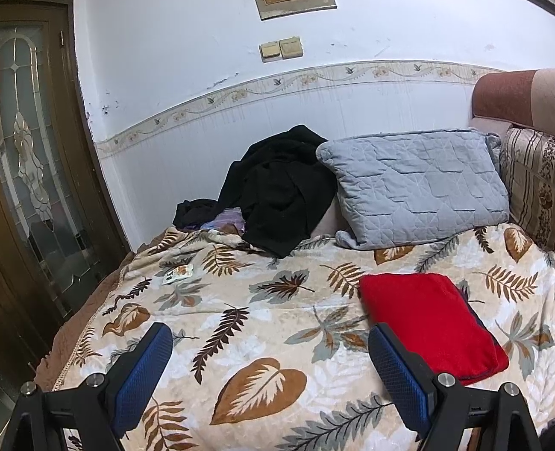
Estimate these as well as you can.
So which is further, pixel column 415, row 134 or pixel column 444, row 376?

pixel column 415, row 134

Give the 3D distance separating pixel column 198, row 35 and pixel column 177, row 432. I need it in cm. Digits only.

136.5

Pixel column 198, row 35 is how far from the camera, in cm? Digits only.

92.9

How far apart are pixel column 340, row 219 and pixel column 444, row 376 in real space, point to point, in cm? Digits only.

76.9

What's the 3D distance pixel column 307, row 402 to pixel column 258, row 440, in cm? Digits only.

9.1

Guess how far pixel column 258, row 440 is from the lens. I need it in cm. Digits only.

26.4

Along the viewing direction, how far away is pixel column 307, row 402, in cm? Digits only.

31.4

